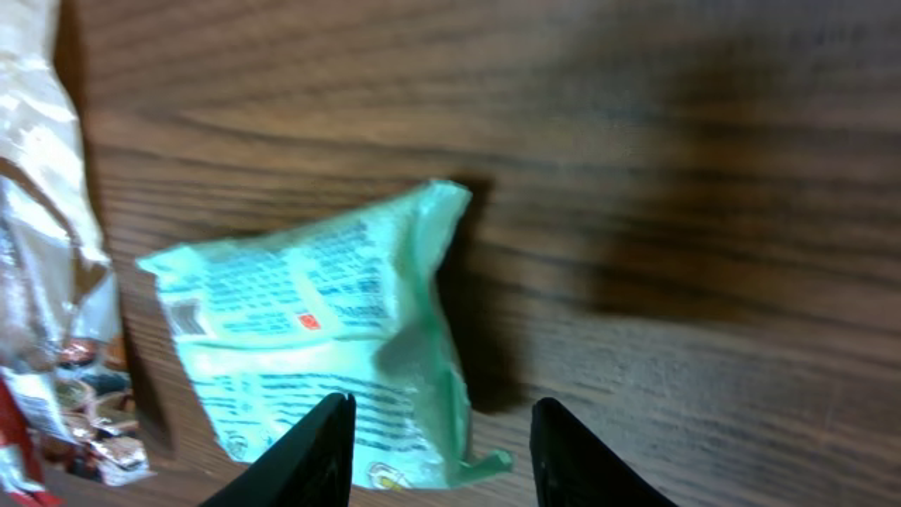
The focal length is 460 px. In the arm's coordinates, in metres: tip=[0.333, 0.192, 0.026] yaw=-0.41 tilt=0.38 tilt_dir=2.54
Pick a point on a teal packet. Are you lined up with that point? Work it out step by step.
Teal packet: pixel (301, 310)
Going straight down, the gripper lands at: (493, 339)
Error right in the image ≈ -0.047 m
Error up in the image ≈ 0.009 m
Image right, in the arm's axes = (cos(yaw), sin(yaw)) = (cos(-0.41), sin(-0.41)) = (0.917, -0.399)
Image up, in the arm's axes = (-sin(yaw), cos(yaw)) = (0.399, 0.917)
Move = error right · image right + error up · image up = -0.047 · (0.917, -0.399) + 0.009 · (0.399, 0.917) = (-0.040, 0.027) m
Goal = tip + move = (0.333, 0.192) + (-0.040, 0.027) = (0.293, 0.219) m
Distance to move = √((-0.040)² + 0.027²) = 0.048 m
Lined up (within 0.02 m)? 0.048 ≥ 0.02, so no
